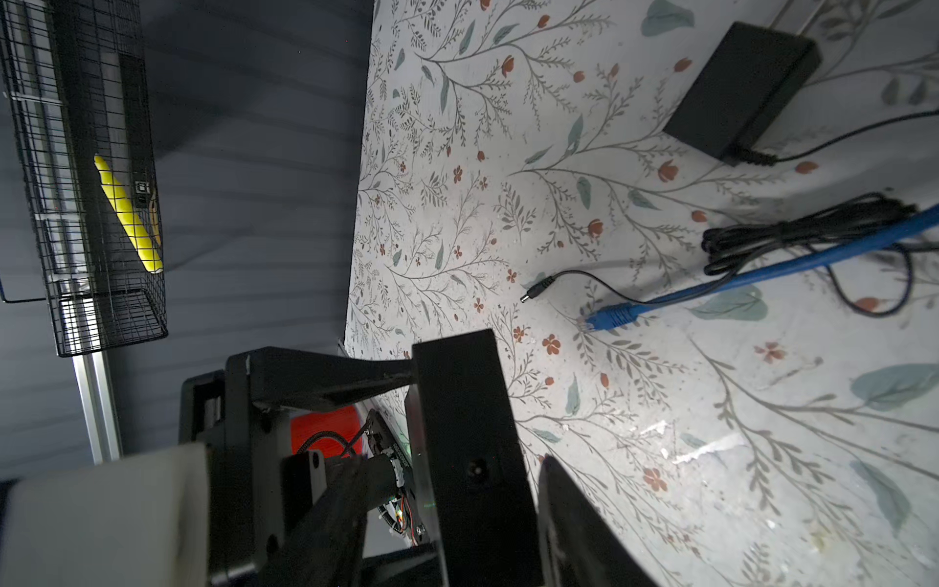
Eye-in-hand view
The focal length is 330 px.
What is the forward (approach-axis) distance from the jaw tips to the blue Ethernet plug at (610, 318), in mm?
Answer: 122 millimeters along the approach axis.
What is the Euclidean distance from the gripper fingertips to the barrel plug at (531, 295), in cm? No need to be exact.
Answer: Approximately 20 centimeters.
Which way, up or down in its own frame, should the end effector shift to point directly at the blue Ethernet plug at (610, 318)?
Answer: Go down.
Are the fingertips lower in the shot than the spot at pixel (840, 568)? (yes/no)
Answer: No.
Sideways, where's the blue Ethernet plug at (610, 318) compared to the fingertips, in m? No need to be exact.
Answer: About 0.11 meters to the right.
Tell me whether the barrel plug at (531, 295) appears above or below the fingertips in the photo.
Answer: In the photo, the barrel plug at (531, 295) is above the fingertips.
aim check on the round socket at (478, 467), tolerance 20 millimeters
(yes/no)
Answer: Yes.
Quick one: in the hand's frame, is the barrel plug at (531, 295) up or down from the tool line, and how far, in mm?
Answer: It's 44 millimeters down.
